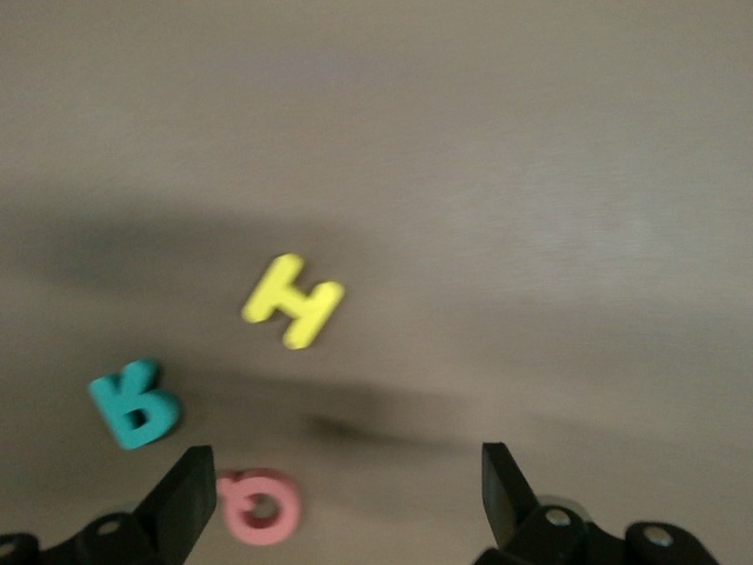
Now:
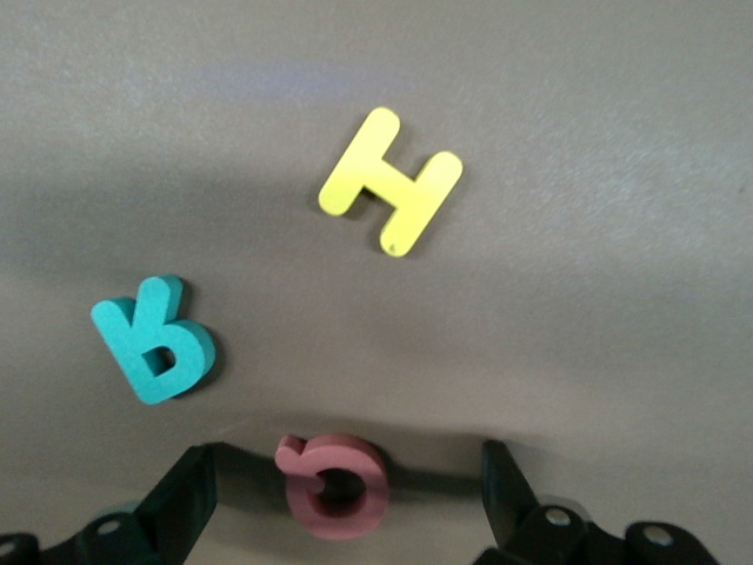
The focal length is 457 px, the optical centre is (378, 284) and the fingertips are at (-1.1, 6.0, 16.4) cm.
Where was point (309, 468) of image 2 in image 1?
[242, 493]
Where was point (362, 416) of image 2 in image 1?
[281, 455]
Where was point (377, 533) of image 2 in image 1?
[293, 541]
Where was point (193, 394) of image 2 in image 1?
[160, 442]
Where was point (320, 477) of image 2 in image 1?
[250, 499]
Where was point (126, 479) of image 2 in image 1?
[110, 504]
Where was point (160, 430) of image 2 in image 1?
[136, 467]
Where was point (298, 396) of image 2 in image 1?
[235, 442]
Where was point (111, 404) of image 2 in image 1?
[101, 449]
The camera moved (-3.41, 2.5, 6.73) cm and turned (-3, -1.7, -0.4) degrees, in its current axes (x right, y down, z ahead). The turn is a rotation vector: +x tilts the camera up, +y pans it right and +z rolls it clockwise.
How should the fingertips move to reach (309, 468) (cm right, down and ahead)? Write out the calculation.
Same point in image 1: (242, 493)
Lens distortion: small
With the camera's turn undone = (242, 493) rotated by (3, 1.7, 0.4) degrees = (258, 462)
Shift in x = 258 − 309 = -51 px
Pixels from centre = 258 − 378 = -120 px
Depth = (focal length × move right − pixels from centre × move ahead) / shift = (457 × (-3.41) − (-120) × 6.73) / (-51) = (-1558.37 − (-807.6)) / (-51) = -750.77 / (-51) = 14.7 cm
Right of the camera = (x − centre x) × depth / focal length = (309 − 378) × 14.7 / 457 = -2.2 cm
Down from the camera = (y − centre y) × depth / focal length = (468 − 284) × 14.7 / 457 = 5.9 cm
From the fingertips = (right, down, depth) − fingertips = (-2.2, 5.9, 14.7) − (-1.1, 6.0, 16.4) = (-1.1, -0.1, -1.7) cm
Between the fingers? yes
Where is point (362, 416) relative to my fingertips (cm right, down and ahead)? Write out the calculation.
Same point in image 1: (281, 455)
Lens distortion: small
With the camera's turn undone = (281, 455) rotated by (3, 1.7, 0.4) degrees = (296, 427)
Shift in x = 296 − 362 = -66 px
Pixels from centre = 296 − 378 = -82 px
Depth = (focal length × move right − pixels from centre × move ahead) / shift = (457 × (-3.41) − (-82) × 6.73) / (-66) = (-1558.37 − (-551.86)) / (-66) = -1006.51 / (-66) = 15.3 cm
Right of the camera = (x − centre x) × depth / focal length = (362 − 378) × 15.3 / 457 = -0.5 cm
Down from the camera = (y − centre y) × depth / focal length = (416 − 284) × 15.3 / 457 = 4.4 cm
From the fingertips = (right, down, depth) − fingertips = (-0.5, 4.4, 15.3) − (-1.1, 6.0, 16.4) = (0.6, -1.6, -1.1) cm
Between the fingers? maybe
